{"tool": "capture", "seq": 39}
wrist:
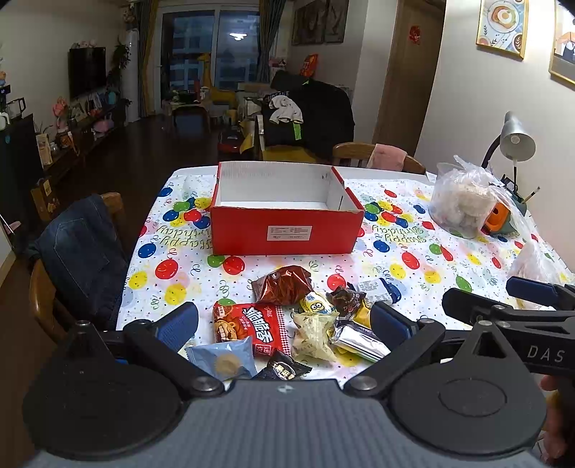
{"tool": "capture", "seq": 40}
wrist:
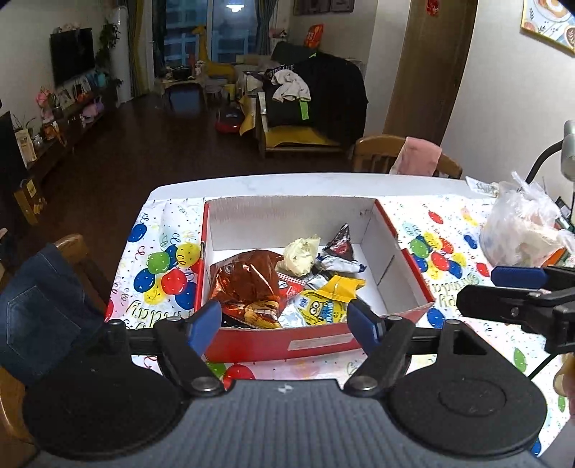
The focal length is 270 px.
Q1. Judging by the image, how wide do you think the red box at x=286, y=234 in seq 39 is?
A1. 11.2 in

